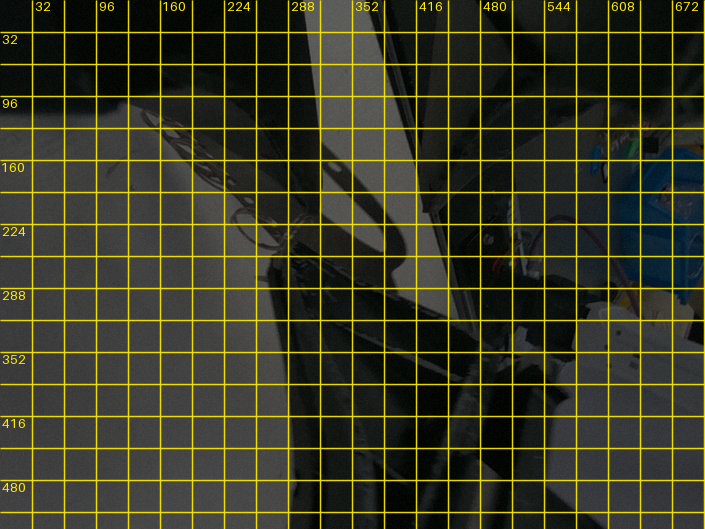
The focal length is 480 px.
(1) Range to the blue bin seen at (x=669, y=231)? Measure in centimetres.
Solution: Its depth is about 77.1 cm.
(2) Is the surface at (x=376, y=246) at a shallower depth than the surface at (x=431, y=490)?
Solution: No
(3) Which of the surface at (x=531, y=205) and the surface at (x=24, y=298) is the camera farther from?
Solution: The surface at (x=531, y=205), it's more distant.
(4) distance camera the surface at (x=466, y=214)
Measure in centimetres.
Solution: Estimated at 53.4 cm.
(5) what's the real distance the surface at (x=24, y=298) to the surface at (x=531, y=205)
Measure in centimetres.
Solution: Somewhere around 55.8 cm.
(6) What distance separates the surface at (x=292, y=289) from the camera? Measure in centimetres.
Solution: Maybe 16.1 cm.
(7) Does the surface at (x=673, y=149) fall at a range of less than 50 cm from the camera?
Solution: No
